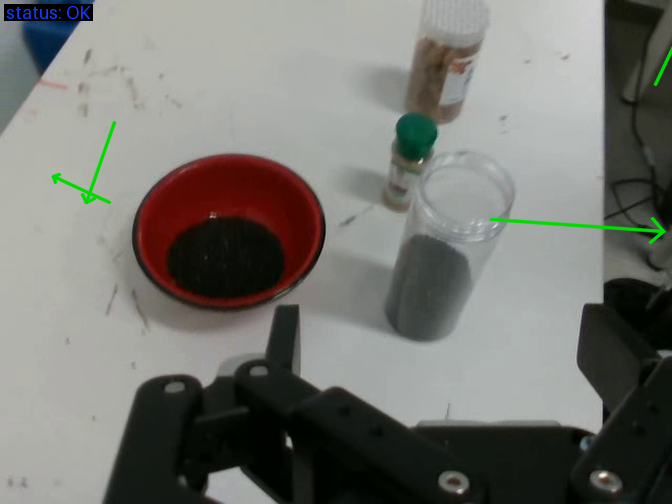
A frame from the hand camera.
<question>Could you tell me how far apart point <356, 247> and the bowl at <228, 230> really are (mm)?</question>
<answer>118 millimeters</answer>
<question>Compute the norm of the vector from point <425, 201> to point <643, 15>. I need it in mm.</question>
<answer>1537 millimeters</answer>
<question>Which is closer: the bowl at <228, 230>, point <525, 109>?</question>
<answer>The bowl at <228, 230></answer>
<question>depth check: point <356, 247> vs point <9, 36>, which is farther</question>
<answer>Point <9, 36></answer>
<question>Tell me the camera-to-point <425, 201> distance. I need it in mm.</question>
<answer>400 millimeters</answer>
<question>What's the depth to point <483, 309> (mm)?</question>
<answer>562 millimeters</answer>
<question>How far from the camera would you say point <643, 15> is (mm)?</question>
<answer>1631 millimeters</answer>
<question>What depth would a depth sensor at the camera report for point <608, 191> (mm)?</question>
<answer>1333 millimeters</answer>
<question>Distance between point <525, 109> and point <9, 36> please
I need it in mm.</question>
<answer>660 millimeters</answer>
